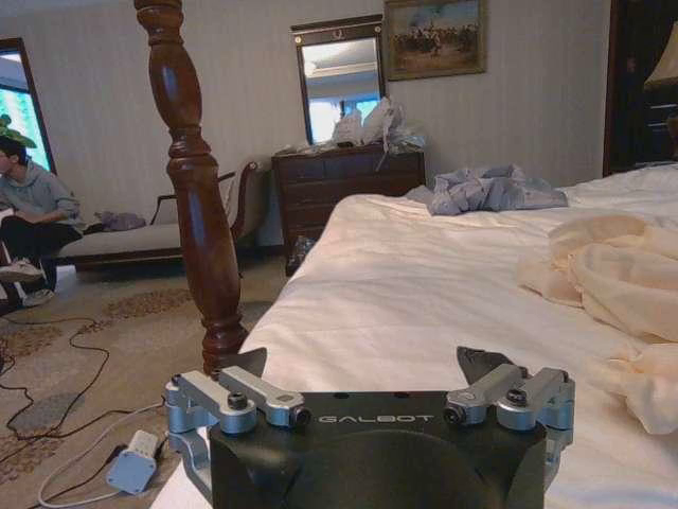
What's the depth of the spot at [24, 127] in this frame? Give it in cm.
375.7 cm or so.
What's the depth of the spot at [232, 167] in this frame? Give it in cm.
372.5 cm or so.
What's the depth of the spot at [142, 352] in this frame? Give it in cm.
202.5 cm or so.
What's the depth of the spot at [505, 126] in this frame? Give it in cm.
352.6 cm or so.
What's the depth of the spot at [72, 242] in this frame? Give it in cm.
325.3 cm or so.
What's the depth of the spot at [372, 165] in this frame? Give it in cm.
317.8 cm or so.
